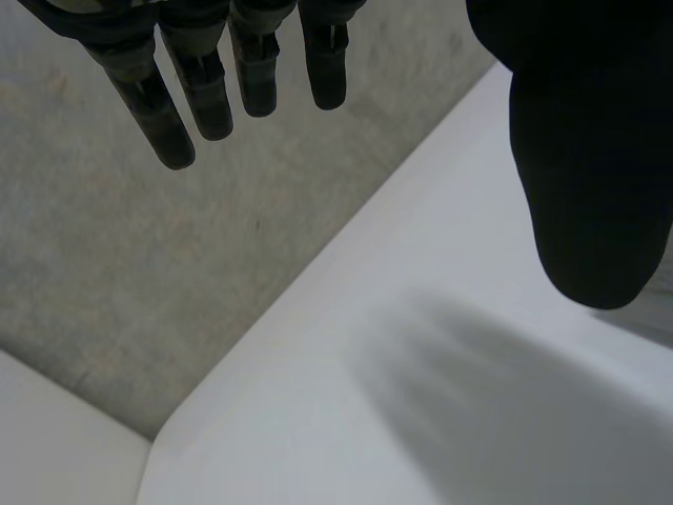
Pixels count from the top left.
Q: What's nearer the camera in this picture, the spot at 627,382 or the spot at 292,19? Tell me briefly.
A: the spot at 627,382
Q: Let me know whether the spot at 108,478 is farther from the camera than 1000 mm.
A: No.
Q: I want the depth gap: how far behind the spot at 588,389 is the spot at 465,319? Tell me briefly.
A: By about 95 mm.
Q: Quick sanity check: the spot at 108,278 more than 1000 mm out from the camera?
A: No.
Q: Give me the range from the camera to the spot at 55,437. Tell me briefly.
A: Looks like 507 mm.
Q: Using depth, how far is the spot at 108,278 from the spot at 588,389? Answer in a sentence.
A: My estimate is 591 mm.
